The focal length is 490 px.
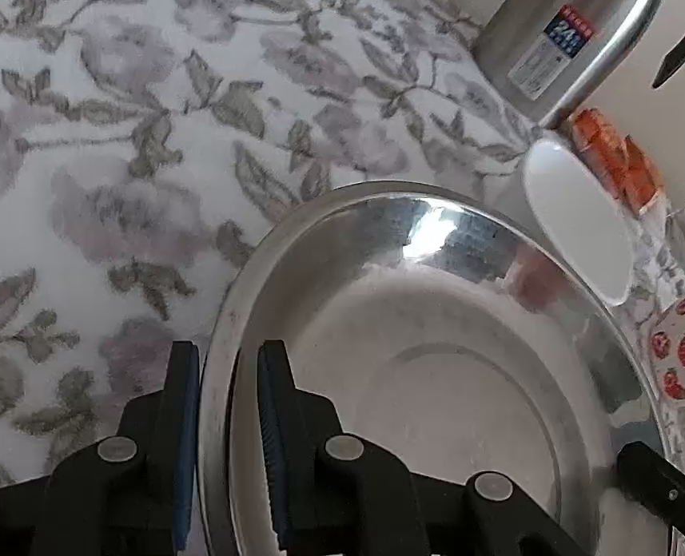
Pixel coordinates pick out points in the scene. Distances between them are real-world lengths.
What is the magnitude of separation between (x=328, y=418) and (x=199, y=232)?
150 millimetres

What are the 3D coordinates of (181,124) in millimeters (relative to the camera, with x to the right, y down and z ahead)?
(-85, -83, 246)

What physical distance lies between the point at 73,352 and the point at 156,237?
6.7 centimetres

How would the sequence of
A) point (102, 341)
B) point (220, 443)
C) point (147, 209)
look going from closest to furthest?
point (220, 443) → point (102, 341) → point (147, 209)

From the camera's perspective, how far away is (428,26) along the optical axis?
1.448 feet

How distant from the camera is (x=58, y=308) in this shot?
0.177m

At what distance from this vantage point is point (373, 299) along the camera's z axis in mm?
198

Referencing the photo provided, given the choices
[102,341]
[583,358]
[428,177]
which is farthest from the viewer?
[428,177]

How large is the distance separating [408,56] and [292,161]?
0.192 metres

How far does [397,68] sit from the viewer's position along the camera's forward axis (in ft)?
1.219

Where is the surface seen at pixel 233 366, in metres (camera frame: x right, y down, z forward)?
(-0.027, 0.022, 0.120)

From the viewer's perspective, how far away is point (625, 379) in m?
0.227

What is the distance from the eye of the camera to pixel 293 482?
3.17 inches

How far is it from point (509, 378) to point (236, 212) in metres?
0.157

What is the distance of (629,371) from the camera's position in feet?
0.741

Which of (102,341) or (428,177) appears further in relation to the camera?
(428,177)

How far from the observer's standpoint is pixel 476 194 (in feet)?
1.121

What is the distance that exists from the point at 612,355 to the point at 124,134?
281mm

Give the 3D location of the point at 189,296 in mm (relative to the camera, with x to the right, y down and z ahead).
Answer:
(-67, 9, 209)

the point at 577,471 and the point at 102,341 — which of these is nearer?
the point at 102,341

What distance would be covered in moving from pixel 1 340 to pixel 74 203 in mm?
74

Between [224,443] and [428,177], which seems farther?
[428,177]

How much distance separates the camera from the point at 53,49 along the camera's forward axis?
0.743ft
